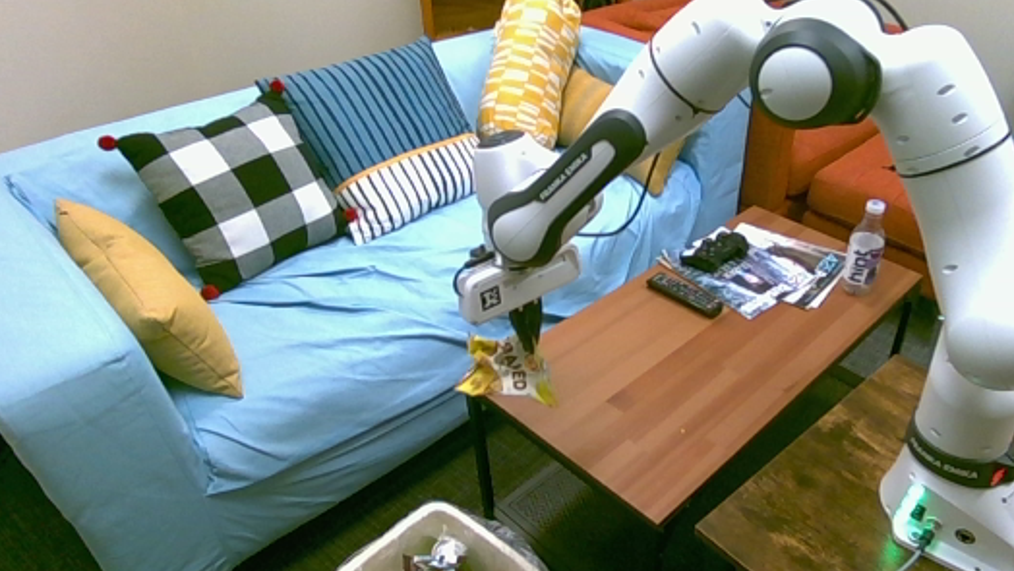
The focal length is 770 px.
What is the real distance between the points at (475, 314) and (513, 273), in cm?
7.7
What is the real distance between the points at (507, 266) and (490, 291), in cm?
4.6
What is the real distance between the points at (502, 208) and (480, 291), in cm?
18.0
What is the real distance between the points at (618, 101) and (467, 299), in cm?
36.5
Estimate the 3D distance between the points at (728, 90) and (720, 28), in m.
0.068
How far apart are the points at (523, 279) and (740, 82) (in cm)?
44.3
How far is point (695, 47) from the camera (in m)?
0.782
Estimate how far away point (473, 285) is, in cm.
104.2
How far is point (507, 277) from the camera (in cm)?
107.8
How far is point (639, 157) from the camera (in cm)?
84.3
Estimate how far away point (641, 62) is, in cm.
83.3
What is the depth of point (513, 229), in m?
0.904
